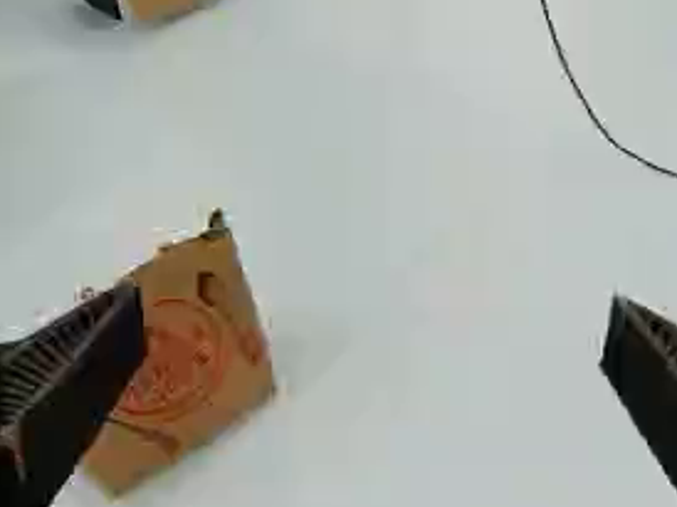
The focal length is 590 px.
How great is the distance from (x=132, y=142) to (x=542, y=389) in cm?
119.4

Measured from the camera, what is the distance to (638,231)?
133.3 centimetres

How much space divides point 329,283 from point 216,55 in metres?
1.020

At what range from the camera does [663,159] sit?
1.490 metres

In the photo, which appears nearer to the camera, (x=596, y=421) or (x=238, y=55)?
(x=596, y=421)

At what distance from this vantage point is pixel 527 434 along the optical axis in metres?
1.053

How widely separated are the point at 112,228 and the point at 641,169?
1.314 metres

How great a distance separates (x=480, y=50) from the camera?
189.1cm

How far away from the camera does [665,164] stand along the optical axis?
1477 millimetres

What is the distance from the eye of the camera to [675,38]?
190.1 centimetres

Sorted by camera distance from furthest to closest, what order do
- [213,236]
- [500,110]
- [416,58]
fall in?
[416,58]
[500,110]
[213,236]

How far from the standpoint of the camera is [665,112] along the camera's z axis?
1.628m

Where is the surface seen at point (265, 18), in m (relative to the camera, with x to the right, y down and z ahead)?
(-0.269, -0.860, 2.073)

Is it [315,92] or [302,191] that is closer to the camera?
[302,191]

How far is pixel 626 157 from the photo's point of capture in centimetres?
150.9

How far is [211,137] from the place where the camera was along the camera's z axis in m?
1.616

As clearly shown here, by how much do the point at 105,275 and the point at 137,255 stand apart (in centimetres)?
7.6

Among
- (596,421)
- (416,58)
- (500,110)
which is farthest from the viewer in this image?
(416,58)

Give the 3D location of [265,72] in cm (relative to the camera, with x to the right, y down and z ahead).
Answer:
(-23.3, -57.6, 182.3)

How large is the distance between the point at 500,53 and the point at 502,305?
1.031 meters

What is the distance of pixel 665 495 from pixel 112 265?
1136mm

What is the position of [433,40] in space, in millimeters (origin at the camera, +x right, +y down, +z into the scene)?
(324, -738, 1943)
